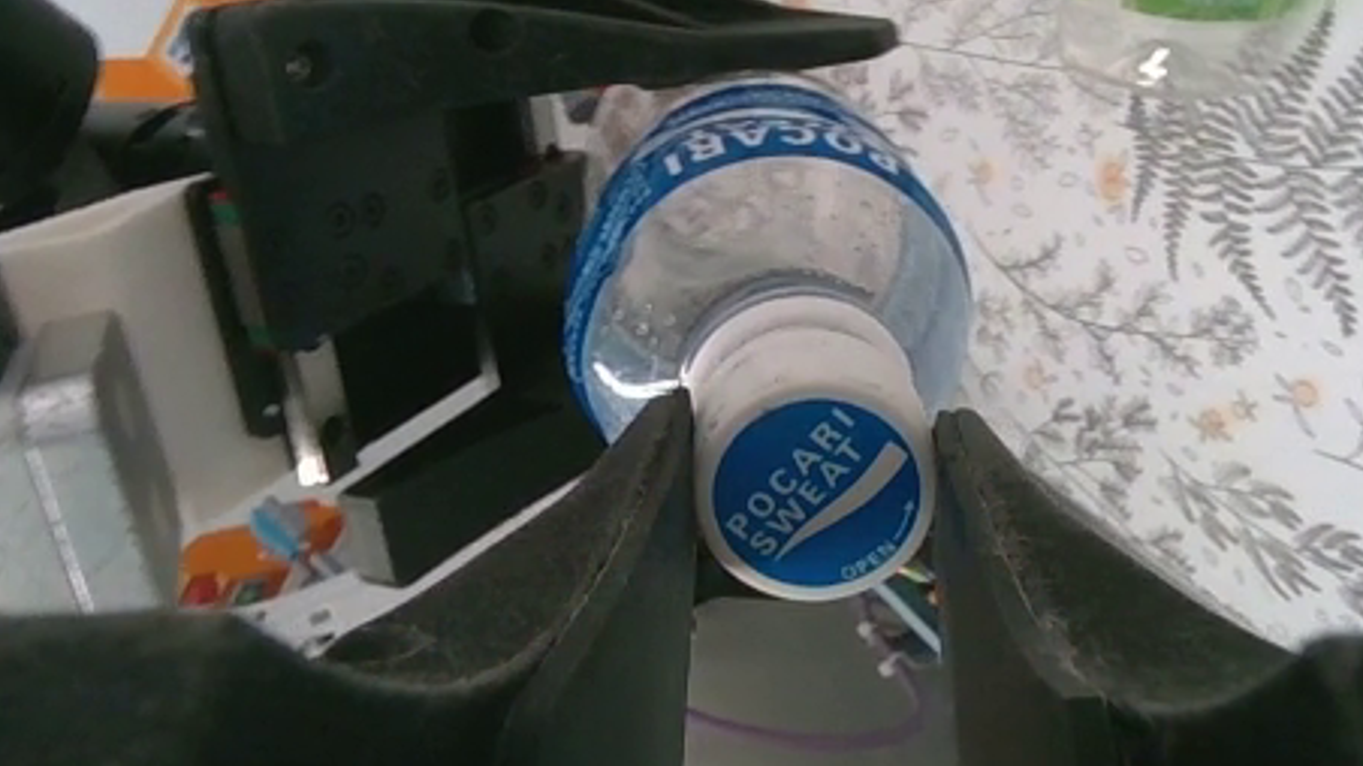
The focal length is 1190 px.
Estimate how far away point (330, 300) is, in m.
0.217
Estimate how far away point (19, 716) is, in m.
0.033
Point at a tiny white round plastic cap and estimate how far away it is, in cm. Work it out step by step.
Location: (773, 354)
Edge pixels: (796, 298), (828, 598)
Span in pixels = √((828 − 796)² + (598 − 298)²) = 302 px
Physical span ≈ 3.7 cm
Depth = focal length × physical span ÷ span in pixels = 1190 × 3.7 ÷ 302 = 14.6 cm
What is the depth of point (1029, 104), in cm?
47.9
